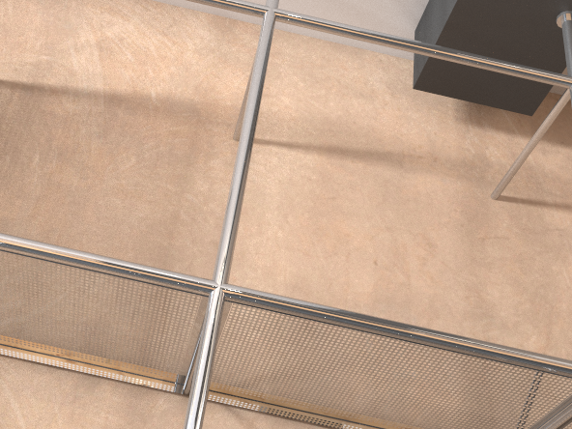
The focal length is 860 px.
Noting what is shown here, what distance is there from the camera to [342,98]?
1.94 meters

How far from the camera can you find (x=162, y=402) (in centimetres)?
146

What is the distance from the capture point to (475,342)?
3.99 ft

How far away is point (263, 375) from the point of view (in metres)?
1.40

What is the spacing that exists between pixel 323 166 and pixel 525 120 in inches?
20.8

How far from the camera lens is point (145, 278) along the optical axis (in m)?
1.16

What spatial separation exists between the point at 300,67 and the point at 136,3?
0.41 meters

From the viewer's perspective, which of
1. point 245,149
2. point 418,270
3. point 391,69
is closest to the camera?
point 245,149

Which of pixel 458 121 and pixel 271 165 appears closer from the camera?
pixel 271 165

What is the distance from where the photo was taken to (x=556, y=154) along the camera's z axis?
6.50 ft

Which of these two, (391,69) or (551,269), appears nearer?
(551,269)

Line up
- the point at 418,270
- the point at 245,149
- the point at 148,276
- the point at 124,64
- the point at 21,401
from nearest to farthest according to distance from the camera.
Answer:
the point at 148,276
the point at 245,149
the point at 21,401
the point at 418,270
the point at 124,64

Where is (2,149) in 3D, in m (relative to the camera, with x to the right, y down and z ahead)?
(-0.56, -0.13, 1.67)

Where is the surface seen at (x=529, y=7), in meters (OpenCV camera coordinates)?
(0.47, -0.40, 1.66)

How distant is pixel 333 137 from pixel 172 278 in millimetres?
791

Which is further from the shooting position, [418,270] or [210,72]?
[210,72]

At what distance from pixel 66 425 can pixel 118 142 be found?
1.96 ft

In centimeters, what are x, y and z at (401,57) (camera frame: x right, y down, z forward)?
(27, -37, 205)

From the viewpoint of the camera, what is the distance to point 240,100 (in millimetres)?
1869

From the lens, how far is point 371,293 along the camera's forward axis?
5.48ft

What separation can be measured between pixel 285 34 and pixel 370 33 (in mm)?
526

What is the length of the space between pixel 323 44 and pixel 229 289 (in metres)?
1.00

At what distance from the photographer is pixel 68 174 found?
1666mm
